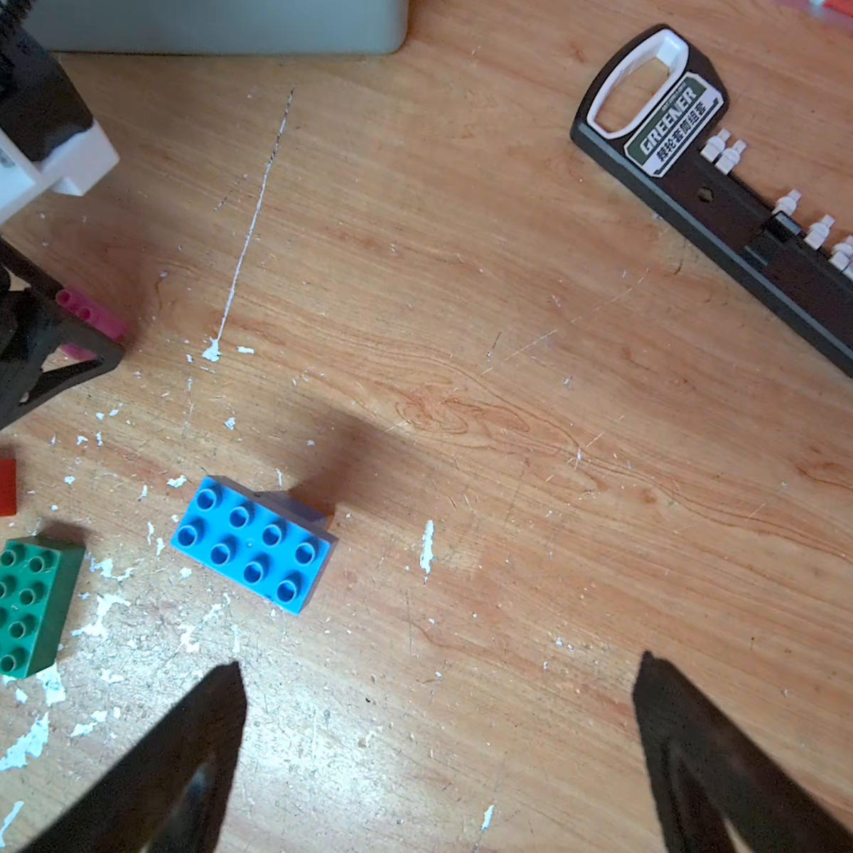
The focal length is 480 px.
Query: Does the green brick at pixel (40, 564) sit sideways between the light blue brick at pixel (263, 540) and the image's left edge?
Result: Yes
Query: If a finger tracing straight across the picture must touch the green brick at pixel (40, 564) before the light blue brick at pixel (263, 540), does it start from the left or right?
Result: Left
